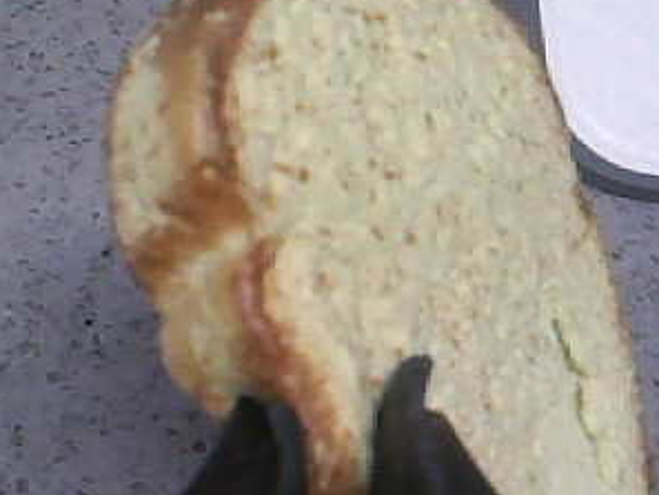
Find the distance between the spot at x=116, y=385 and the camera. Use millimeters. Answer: 261 mm.
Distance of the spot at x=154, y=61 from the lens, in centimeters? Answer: 13.1 cm.
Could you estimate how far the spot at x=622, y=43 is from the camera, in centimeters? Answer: 36.3 cm.
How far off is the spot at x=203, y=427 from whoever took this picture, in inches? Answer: 10.3 in.
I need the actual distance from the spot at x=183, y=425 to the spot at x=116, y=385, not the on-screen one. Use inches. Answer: 0.7 in.
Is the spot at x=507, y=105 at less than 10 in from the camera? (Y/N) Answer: Y.
